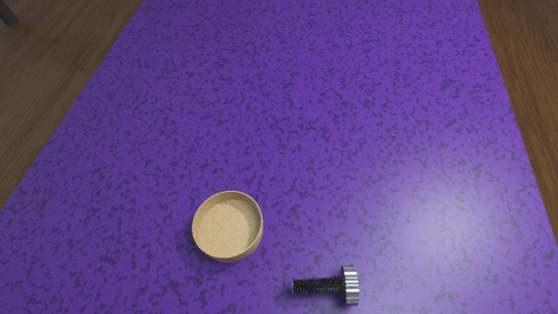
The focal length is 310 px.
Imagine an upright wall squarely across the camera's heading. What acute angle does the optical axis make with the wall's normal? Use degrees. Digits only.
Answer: 57
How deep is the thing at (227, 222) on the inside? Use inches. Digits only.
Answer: 1.0
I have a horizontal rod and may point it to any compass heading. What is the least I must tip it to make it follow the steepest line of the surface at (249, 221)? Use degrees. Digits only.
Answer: 0
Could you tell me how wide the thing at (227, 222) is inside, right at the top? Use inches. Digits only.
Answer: 3.8
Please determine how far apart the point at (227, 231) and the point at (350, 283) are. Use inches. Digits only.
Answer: 7.3
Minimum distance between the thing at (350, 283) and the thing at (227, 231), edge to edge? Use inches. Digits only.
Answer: 2.6
